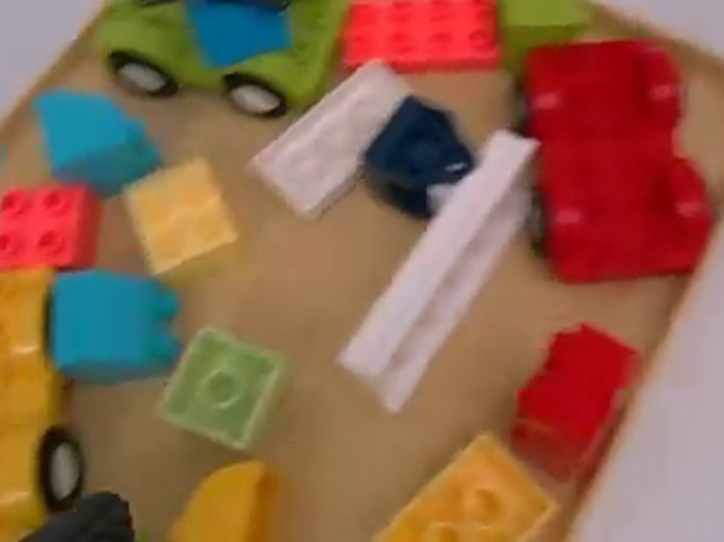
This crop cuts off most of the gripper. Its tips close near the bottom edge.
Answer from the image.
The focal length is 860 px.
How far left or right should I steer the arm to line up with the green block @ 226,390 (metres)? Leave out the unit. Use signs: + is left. +0.074
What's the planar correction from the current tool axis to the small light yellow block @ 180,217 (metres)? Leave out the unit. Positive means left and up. +0.098, -0.064
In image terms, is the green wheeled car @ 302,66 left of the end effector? yes
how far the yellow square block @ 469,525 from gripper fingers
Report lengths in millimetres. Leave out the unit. 178
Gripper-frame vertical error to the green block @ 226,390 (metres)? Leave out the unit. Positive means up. -0.104
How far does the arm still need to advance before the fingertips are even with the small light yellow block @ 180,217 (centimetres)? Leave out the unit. 21.3
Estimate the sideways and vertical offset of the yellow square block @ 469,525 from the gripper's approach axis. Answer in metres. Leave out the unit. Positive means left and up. -0.007, -0.127
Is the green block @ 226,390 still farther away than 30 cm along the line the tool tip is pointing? no
